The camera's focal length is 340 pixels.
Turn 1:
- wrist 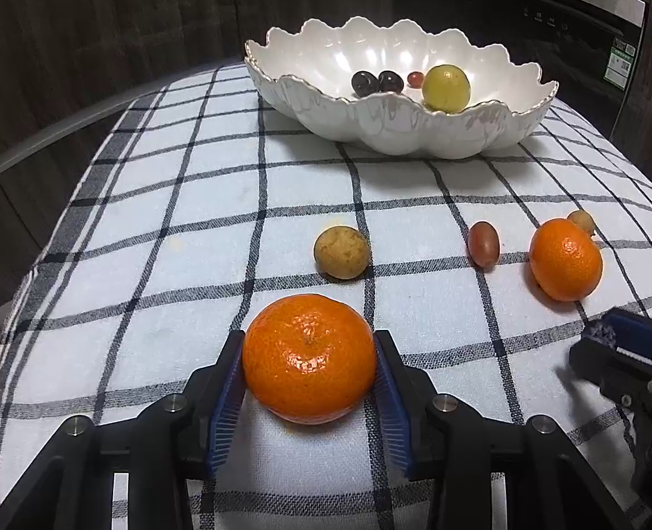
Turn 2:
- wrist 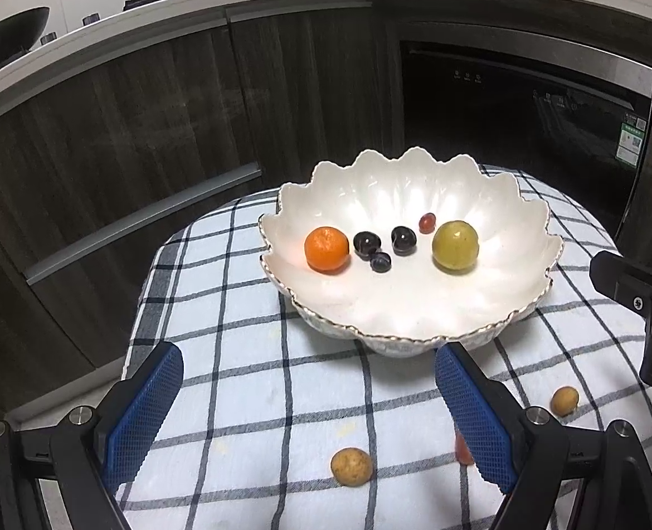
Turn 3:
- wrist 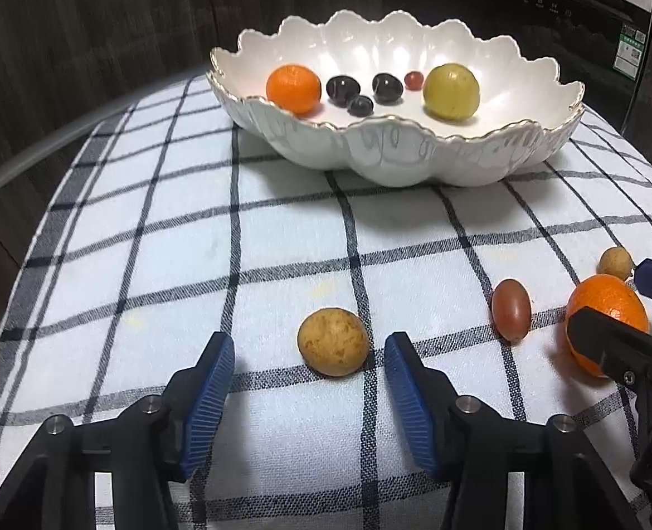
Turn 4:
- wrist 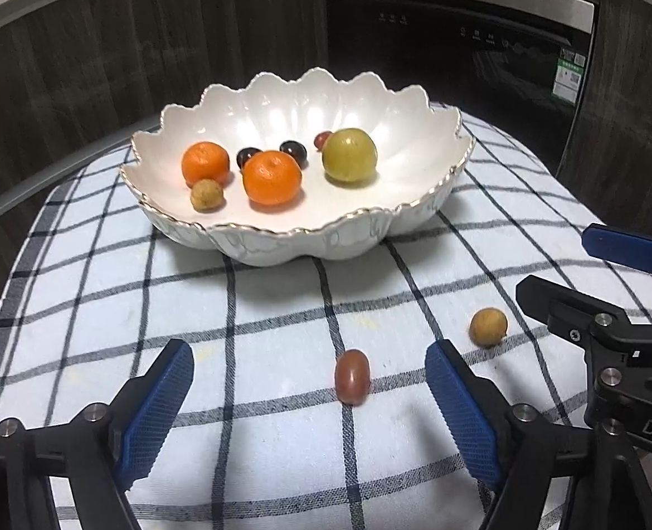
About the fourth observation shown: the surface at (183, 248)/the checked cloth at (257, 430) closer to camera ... The checked cloth at (257, 430)
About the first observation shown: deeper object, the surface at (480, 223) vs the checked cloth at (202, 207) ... The checked cloth at (202, 207)
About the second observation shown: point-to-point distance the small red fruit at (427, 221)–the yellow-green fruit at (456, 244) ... 7.4 centimetres
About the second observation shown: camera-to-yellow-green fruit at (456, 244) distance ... 30.7 centimetres
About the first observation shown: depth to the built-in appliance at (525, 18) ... 43.9 centimetres
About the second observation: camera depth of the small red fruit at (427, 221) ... 37.3 centimetres
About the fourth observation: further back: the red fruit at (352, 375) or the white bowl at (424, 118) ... The white bowl
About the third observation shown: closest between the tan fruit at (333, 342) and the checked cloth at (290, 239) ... The tan fruit
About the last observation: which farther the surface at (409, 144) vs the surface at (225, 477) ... The surface at (409, 144)
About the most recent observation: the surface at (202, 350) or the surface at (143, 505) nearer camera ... The surface at (143, 505)
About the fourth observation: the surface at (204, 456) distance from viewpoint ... 14.5 centimetres
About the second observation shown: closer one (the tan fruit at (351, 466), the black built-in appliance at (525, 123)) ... The tan fruit
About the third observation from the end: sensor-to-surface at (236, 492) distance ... 19.2 centimetres
